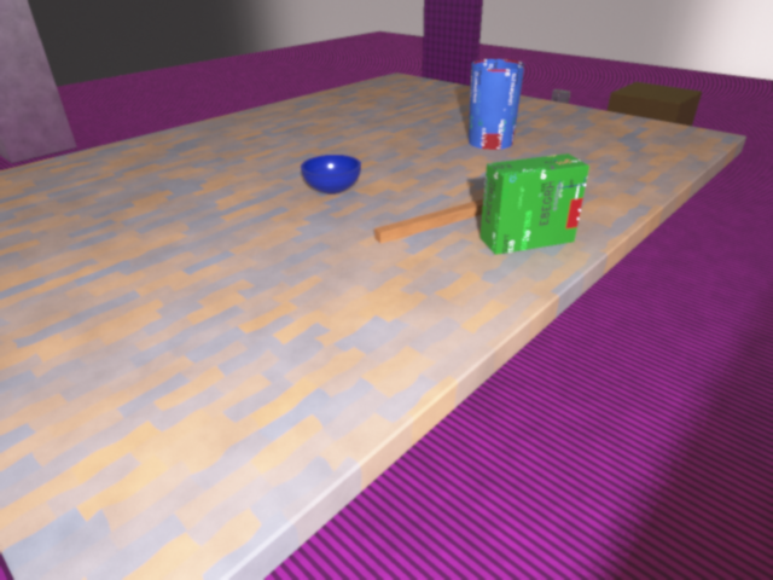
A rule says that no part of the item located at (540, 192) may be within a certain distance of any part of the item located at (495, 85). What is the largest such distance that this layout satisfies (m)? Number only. 0.278
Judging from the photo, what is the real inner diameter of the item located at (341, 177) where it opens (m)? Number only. 0.074
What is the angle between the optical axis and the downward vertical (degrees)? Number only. 57
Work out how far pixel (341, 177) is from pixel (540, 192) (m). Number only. 0.262
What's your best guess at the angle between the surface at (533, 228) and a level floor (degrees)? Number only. 90
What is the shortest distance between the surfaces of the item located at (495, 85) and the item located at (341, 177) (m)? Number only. 0.238
